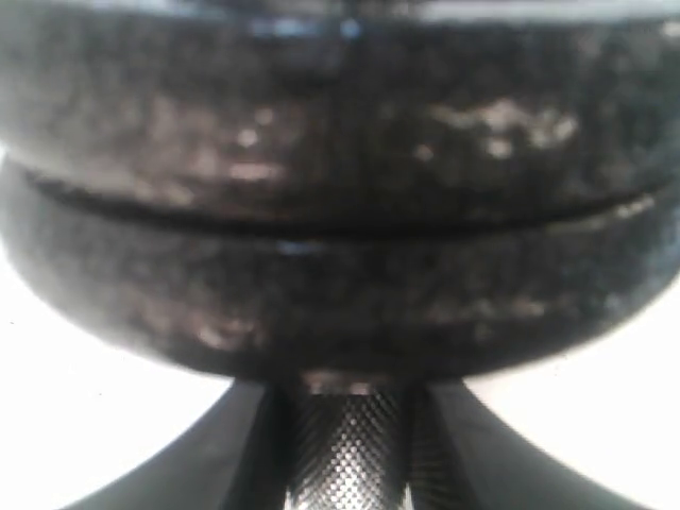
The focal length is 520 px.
1. Measure the point at (592, 380) to the point at (629, 410), straight line. Measure in centimetres. A rough figure will do. Just the number.
2
2. Depth estimate for the point at (592, 380), please. Measure in centimetres. A rough figure will do. Just the number.
22
3. How far is the point at (157, 430) to the point at (618, 386) (centimetres)? A rough figure will do. Just the number.
19
4. distance from camera to the point at (168, 417) (centimetres)? A rough figure will do. Just the number.
21
5. What's the as-the-crow-flies distance from the point at (604, 368) to the point at (117, 411) (centimetres)? A rough figure will do. Just the number.
20
6. Find the depth of the point at (629, 410). Measure in centimetres. A rough figure will do. Just the number.
23
7. What's the camera depth reading for the point at (117, 411) (centimetres)? A rough figure will do. Just the number.
21
